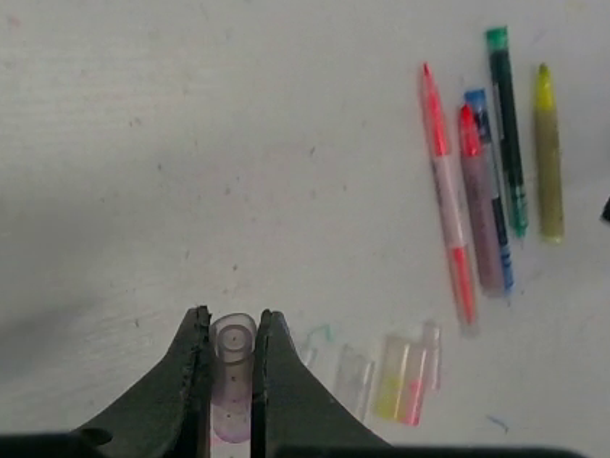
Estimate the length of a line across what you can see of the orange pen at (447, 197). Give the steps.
Actual span ~ 14.3 cm
Endpoints: (424, 64), (471, 329)
Span in pixels = sqrt((471 - 424)**2 + (329 - 64)**2) = 269 px
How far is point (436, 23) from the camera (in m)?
0.275
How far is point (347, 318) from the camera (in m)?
0.261
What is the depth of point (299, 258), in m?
0.243
